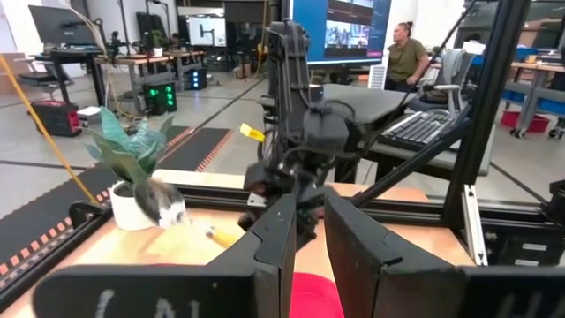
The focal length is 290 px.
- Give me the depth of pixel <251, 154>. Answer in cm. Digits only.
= 303
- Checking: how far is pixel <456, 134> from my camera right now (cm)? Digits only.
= 53
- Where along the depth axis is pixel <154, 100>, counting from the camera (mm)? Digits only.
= 4399
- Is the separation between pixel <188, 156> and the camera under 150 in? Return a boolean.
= true
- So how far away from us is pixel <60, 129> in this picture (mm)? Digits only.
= 3403
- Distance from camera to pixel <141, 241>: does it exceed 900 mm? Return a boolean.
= false
